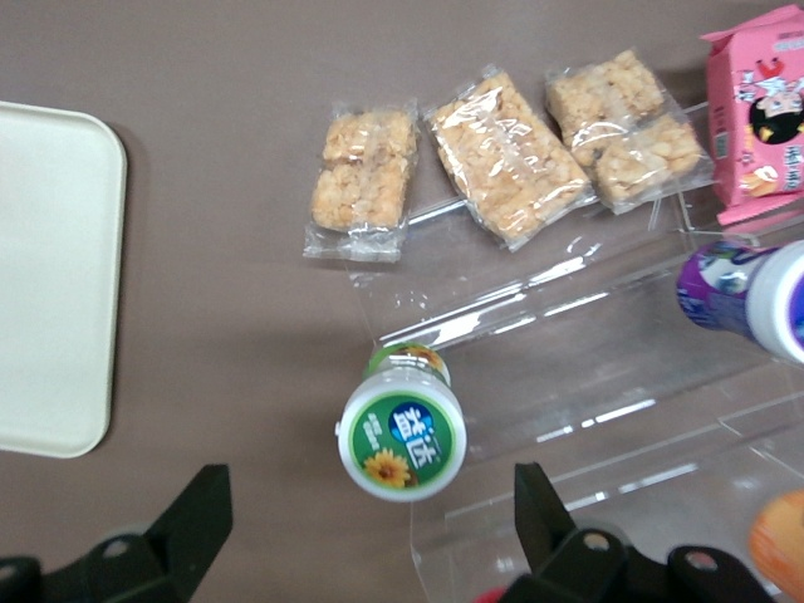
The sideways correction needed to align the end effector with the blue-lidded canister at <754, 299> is sixteen centimetres right.
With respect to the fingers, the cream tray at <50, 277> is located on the left.
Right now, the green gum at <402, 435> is five centimetres from the gripper tips.
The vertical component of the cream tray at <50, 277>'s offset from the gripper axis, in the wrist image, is four centimetres up.
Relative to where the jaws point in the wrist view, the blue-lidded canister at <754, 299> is five centimetres up.
